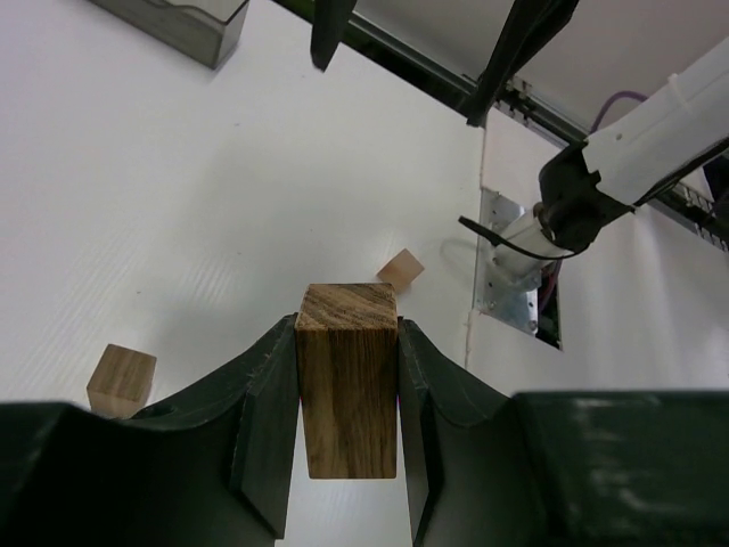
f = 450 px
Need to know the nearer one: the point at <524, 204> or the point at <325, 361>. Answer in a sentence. Of the point at <325, 361> and the point at <524, 204>, the one nearer the lens is the point at <325, 361>.
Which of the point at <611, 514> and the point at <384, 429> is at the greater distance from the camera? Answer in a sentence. In terms of distance to the camera, between the point at <611, 514> and the point at <384, 429> the larger belongs to the point at <384, 429>.
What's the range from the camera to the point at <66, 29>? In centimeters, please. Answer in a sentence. The point at <66, 29> appears at a camera distance of 43.9 cm.
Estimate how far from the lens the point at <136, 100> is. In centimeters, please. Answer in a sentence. The range from the camera to the point at <136, 100> is 43.5 cm.
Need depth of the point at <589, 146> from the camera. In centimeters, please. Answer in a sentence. The point at <589, 146> sits 42.3 cm from the camera.
